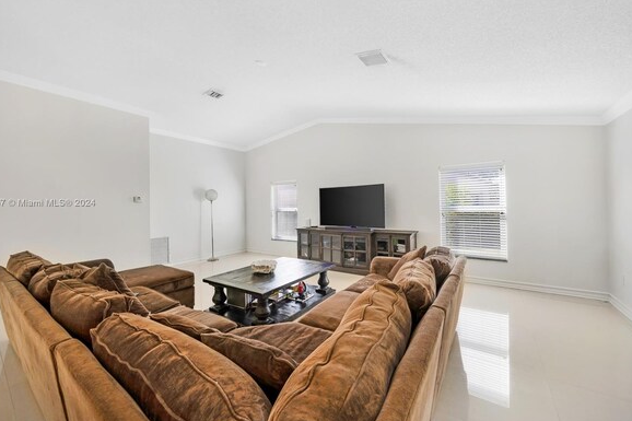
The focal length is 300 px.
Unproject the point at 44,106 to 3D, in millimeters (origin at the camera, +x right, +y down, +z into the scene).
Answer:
(-3410, -1302, 3596)

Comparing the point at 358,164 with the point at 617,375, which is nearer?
the point at 617,375

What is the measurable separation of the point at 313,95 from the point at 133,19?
2354 millimetres

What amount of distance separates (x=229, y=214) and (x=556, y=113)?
602cm

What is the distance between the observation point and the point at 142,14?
2456mm

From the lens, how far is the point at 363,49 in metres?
2.77

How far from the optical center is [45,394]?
4.60 ft

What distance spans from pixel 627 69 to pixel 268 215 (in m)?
5.82

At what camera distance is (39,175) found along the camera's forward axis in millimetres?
3585

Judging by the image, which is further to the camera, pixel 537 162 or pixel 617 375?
pixel 537 162

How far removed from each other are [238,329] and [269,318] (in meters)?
1.01

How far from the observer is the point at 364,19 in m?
2.30

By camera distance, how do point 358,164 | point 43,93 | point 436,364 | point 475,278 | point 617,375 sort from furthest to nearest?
point 358,164 → point 475,278 → point 43,93 → point 617,375 → point 436,364

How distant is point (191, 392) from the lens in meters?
0.76

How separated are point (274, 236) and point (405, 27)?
5.18 m

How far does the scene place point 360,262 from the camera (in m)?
5.08

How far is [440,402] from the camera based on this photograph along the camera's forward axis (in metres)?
1.95

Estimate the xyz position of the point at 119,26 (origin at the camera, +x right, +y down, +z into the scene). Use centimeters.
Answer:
(-178, -167, 261)

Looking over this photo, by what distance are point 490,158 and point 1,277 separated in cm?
545

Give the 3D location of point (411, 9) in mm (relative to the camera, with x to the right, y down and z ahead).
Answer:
(675, -1430, 2122)

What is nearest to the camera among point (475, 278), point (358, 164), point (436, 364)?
point (436, 364)

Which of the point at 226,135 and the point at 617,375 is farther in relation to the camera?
the point at 226,135

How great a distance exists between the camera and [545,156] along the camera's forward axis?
4.08m
